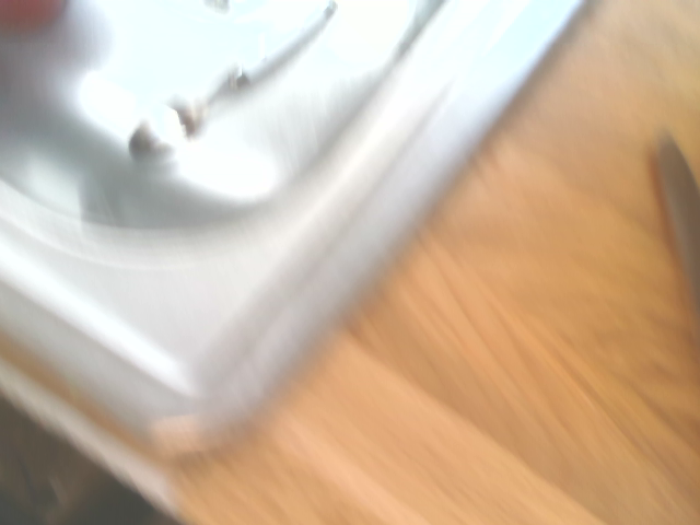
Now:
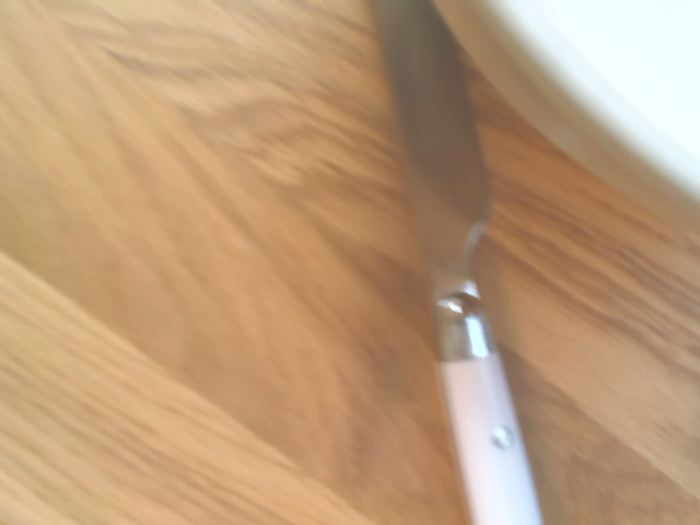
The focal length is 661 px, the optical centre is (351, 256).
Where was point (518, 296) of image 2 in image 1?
out of view
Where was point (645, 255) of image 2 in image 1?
out of view
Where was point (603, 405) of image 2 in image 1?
out of view
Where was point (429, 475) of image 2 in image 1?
out of view
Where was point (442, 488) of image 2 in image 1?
out of view
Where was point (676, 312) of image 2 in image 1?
out of view
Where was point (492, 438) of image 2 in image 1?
out of view
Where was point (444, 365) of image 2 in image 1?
out of view
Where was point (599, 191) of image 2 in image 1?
out of view
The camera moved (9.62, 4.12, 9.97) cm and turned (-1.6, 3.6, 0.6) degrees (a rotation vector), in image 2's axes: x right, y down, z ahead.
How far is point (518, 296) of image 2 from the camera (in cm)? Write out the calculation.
Same point in image 1: out of view, so can't triangulate
Depth ≈ 15.5 cm
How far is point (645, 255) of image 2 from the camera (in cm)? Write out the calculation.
Same point in image 1: out of view, so can't triangulate
Depth ≈ 15.4 cm
